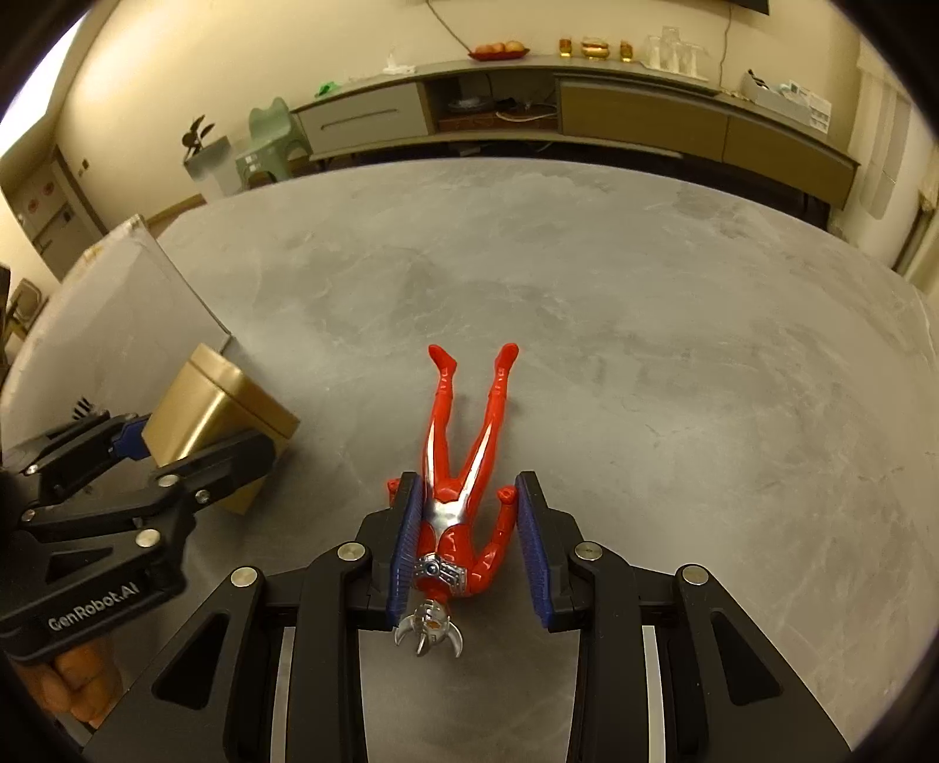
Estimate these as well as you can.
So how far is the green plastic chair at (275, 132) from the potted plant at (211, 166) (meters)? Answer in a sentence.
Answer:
The direct distance between the green plastic chair at (275, 132) and the potted plant at (211, 166) works out to 0.523 m.
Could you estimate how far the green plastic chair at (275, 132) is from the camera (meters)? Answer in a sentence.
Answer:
The green plastic chair at (275, 132) is at a depth of 1.358 m.
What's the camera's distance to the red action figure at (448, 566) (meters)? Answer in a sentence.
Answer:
The z-distance from the camera to the red action figure at (448, 566) is 0.103 m.
